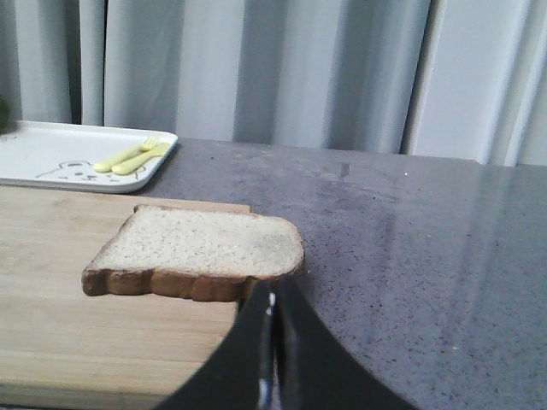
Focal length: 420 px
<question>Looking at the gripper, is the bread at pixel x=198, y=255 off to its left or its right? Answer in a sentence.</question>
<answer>To bring the tool in line with the bread at pixel x=198, y=255, nudge it left.</answer>
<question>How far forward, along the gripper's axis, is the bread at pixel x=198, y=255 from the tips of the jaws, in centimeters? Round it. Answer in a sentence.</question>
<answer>The forward distance from the fingertips along the gripper's pointing direction to the bread at pixel x=198, y=255 is 16 cm.</answer>
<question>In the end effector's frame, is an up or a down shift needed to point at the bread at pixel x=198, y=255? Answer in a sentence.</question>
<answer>To aim directly at the bread at pixel x=198, y=255, the end effector must shift, in its own frame, down.</answer>
